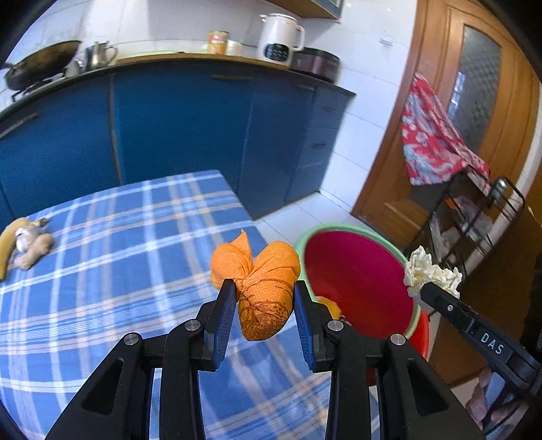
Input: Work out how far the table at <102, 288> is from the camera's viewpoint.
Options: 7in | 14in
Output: 7in
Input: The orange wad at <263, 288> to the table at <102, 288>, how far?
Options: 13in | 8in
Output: 8in
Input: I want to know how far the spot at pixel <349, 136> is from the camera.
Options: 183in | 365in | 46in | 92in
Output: 46in
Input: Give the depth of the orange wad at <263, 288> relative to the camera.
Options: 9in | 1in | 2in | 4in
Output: 4in
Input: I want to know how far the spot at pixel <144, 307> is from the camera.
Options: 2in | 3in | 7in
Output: 7in
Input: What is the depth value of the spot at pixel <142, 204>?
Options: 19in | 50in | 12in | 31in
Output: 12in
